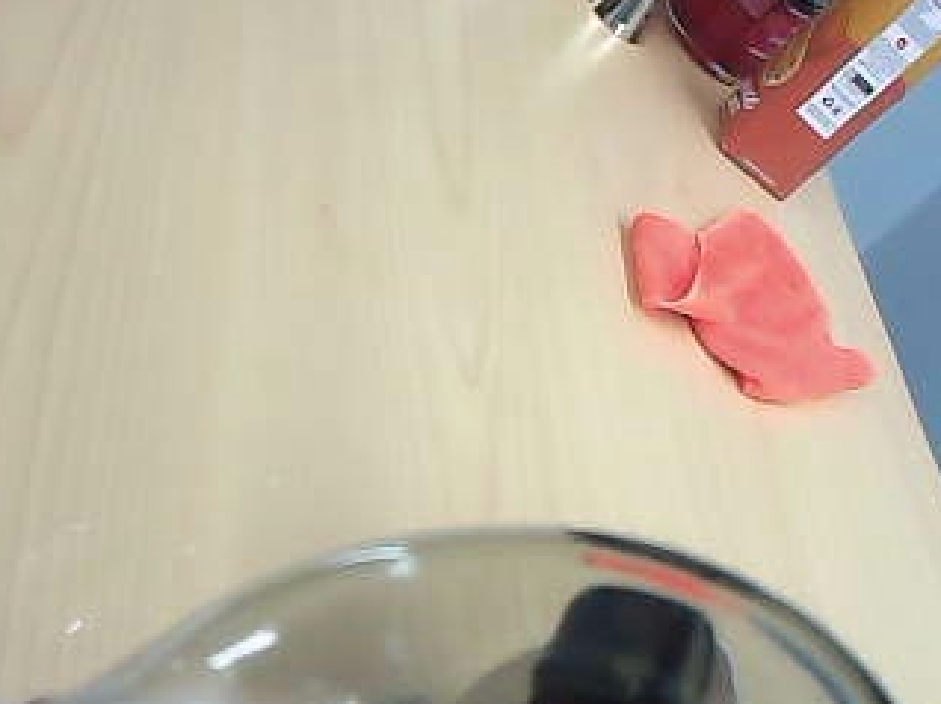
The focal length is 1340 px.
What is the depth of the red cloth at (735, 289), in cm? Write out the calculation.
Actual span ≈ 16.4 cm
Edge pixels: (647, 214), (851, 389)
Span in pixels = √((851 − 647)² + (389 − 214)²) = 269 px
Depth = focal length × actual span / span in pixels = 1340 × 16.4 / 269 = 81.7 cm
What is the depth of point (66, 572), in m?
0.381
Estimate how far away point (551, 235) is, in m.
0.688
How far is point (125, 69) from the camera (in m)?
0.530
